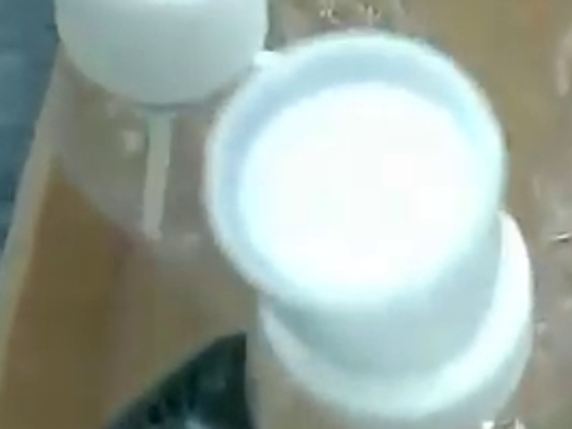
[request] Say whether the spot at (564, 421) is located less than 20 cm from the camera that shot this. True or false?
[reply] True.
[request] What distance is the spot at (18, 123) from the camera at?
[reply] 23.0 cm.
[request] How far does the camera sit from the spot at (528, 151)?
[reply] 21.0 cm.
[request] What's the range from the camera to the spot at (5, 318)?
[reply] 17.2 cm.
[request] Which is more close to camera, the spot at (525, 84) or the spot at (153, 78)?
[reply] The spot at (153, 78).
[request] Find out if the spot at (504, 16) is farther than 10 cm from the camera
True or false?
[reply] True.
